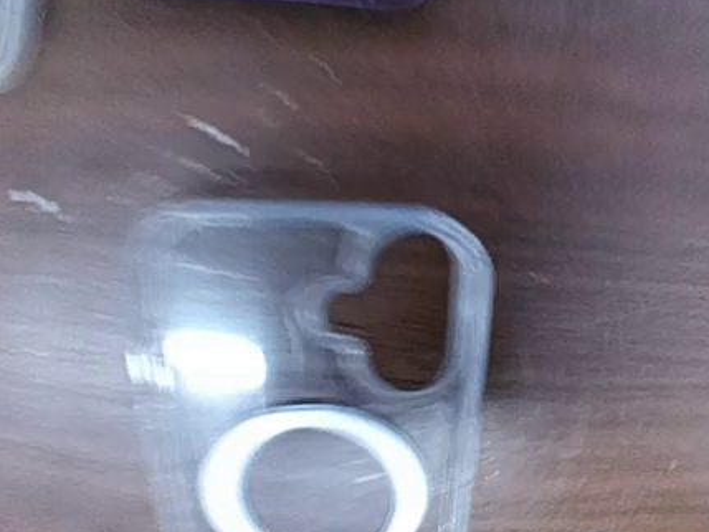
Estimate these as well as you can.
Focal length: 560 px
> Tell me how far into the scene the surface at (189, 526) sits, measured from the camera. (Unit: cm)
14.5 cm
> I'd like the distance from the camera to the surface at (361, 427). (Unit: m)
0.138 m
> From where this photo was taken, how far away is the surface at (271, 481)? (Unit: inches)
5.6 in
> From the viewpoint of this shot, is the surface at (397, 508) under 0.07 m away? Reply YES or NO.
NO
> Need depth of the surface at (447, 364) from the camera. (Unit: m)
0.135 m
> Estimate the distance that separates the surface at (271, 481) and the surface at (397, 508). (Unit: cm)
3.5 cm
